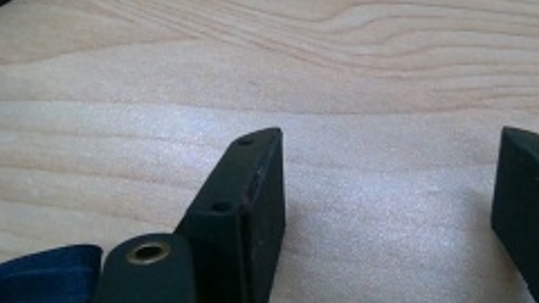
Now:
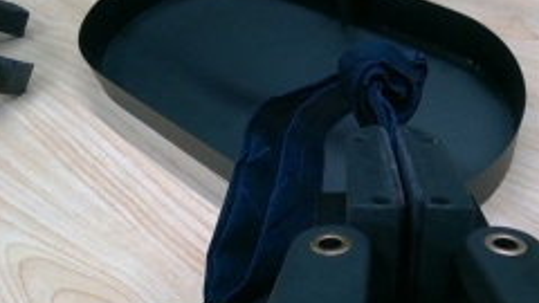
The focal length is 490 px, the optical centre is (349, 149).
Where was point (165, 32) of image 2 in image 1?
out of view
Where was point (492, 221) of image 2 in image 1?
out of view
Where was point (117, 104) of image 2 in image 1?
out of view
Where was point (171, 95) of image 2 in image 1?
out of view
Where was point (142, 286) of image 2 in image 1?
out of view
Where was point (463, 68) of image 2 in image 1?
out of view
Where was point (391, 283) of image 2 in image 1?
on the gripper
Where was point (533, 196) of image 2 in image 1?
out of view
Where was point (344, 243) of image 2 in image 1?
on the gripper
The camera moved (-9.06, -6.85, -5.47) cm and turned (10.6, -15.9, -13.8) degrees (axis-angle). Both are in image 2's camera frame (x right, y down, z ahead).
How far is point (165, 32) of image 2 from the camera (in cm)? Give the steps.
Match in image 1: out of view, so can't triangulate
Depth by eye ~ 35.2 cm
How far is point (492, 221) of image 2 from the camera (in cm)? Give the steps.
Match in image 1: out of view, so can't triangulate
Depth by eye ~ 22.5 cm
